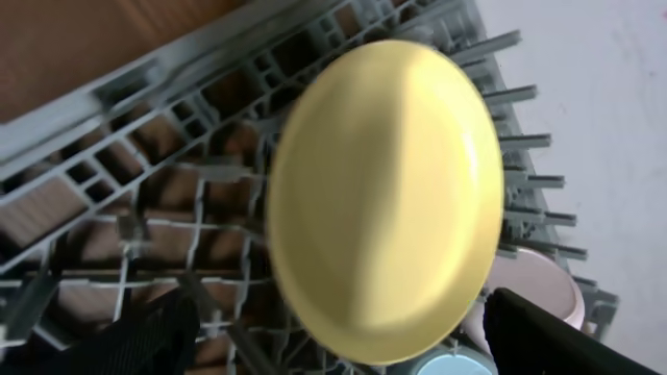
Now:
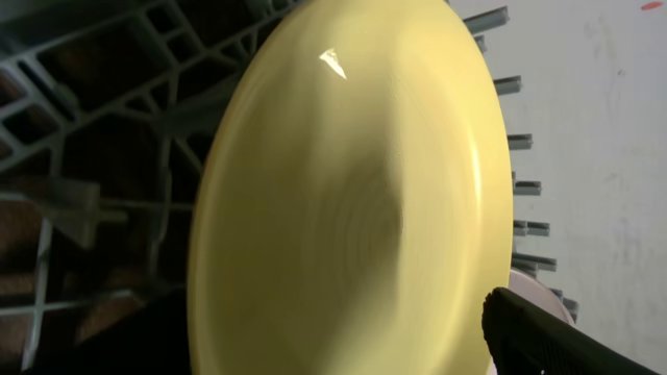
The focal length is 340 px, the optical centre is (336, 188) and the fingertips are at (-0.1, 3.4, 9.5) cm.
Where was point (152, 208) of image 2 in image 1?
[253, 178]
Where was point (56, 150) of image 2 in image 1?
[206, 142]
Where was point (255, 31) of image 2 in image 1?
[318, 65]
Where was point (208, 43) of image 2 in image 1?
[289, 75]
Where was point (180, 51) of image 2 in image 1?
[272, 81]
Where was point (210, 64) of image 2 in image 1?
[289, 88]
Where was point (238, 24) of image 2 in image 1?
[307, 60]
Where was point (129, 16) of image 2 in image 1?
[243, 64]
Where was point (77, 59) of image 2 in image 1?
[218, 91]
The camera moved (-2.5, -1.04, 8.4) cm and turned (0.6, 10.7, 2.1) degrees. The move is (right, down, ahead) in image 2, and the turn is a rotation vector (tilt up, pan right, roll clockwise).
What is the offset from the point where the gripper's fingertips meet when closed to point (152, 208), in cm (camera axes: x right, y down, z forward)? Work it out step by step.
Match in image 1: (253, 178)
Lens distortion: small
Without the rotation = (253, 178) rotated by (-0.6, -10.7, -2.1) degrees = (181, 185)
Disparity in x = 181 - 152 = 29 px
Pixels from centre = 181 - 336 = -155 px
Depth = (focal length * move right - pixels from centre * move ahead) / disparity = (340 * (-2.5) - (-155) * 8.4) / 29 = (-850 - (-1302)) / 29 = 452 / 29 = 15.6 cm
Right of the camera = (x - centre x) * depth / focal length = (152 - 336) * 15.6 / 340 = -8.4 cm
Down from the camera = (y - centre y) * depth / focal length = (208 - 188) * 15.6 / 340 = 0.9 cm
From the fingertips = (right, down, depth) - fingertips = (-8.4, 0.9, 15.6) - (-0.1, 3.4, 9.5) = (-8.3, -2.5, 6.1) cm
Between the fingers? no
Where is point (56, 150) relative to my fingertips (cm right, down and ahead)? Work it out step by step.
Match in image 1: (206, 142)
Lens distortion: small
Without the rotation = (206, 142) rotated by (-0.6, -10.7, -2.1) degrees = (125, 148)
Disparity in x = 125 - 56 = 69 px
Pixels from centre = 125 - 336 = -211 px
Depth = (focal length * move right - pixels from centre * move ahead) / disparity = (340 * (-2.5) - (-211) * 8.4) / 69 = (-850 - (-1772.4)) / 69 = 922.4 / 69 = 13.4 cm
Right of the camera = (x - centre x) * depth / focal length = (56 - 336) * 13.4 / 340 = -11.0 cm
Down from the camera = (y - centre y) * depth / focal length = (150 - 188) * 13.4 / 340 = -1.5 cm
From the fingertips = (right, down, depth) - fingertips = (-11.0, -1.5, 13.4) - (-0.1, 3.4, 9.5) = (-10.9, -4.9, 3.9) cm
Between the fingers? no
